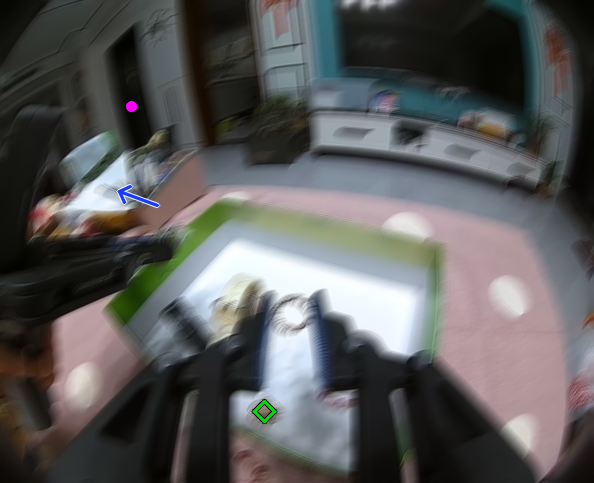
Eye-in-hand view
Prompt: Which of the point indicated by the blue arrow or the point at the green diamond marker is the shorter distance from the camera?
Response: the point at the green diamond marker

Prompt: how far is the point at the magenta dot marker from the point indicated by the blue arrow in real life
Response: 3.734 meters

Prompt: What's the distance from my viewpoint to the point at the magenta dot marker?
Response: 2.510 meters

